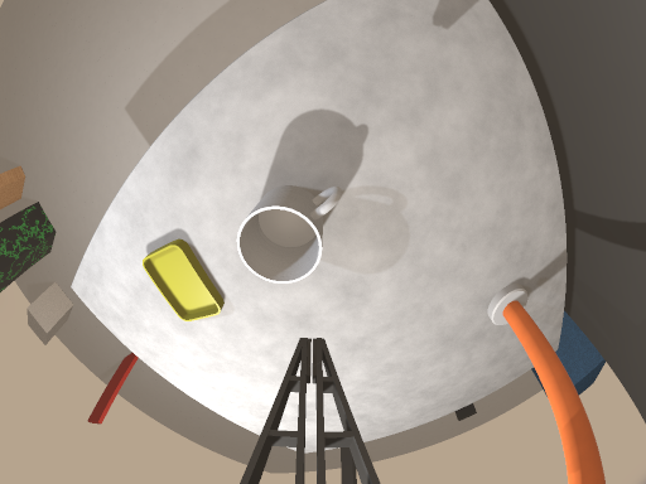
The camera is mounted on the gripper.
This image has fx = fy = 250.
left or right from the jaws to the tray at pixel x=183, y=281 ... Left
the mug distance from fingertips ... 8.1 inches
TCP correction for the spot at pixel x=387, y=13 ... 3.4 inches right, 10.5 inches up
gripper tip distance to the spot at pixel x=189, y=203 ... 10.8 inches
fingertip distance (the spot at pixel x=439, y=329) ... 14.5 inches
